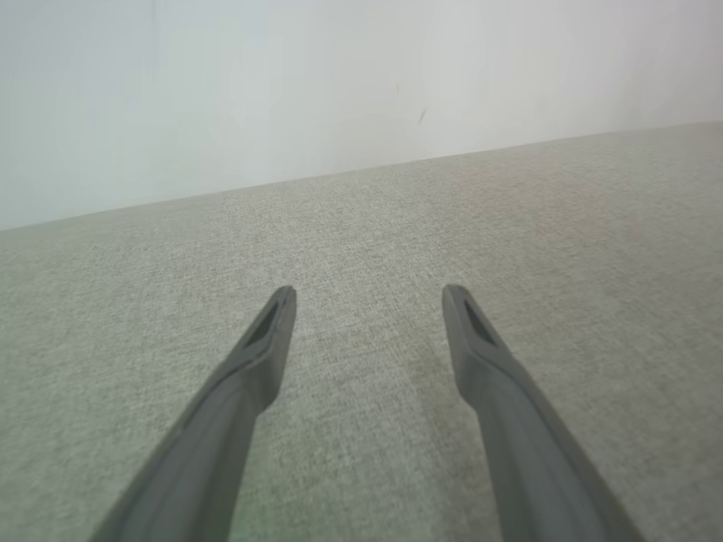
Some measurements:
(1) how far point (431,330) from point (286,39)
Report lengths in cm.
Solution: 37.0 cm
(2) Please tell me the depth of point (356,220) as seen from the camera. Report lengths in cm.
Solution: 19.8 cm
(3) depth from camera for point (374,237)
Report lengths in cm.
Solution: 18.2 cm
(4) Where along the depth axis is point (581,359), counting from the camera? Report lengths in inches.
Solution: 4.5 in
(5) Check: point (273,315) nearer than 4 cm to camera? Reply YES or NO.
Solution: NO
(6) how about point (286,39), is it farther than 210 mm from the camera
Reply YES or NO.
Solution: YES
